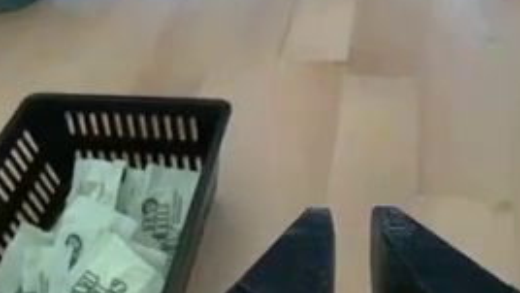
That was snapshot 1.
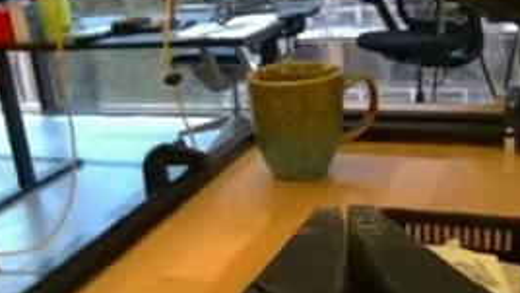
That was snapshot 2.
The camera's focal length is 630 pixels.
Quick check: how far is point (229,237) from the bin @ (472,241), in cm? about 22.1 cm
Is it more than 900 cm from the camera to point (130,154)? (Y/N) N
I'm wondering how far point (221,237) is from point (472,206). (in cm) about 23.8 cm
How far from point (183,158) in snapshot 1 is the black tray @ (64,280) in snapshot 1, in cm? about 9.9 cm
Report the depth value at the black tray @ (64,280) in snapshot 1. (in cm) about 26.3 cm
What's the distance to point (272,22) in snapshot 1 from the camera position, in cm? about 47.6 cm
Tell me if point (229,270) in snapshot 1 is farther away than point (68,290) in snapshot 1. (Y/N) Y
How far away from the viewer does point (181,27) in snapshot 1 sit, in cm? about 48.1 cm
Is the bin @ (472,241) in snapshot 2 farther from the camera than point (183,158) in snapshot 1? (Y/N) Y
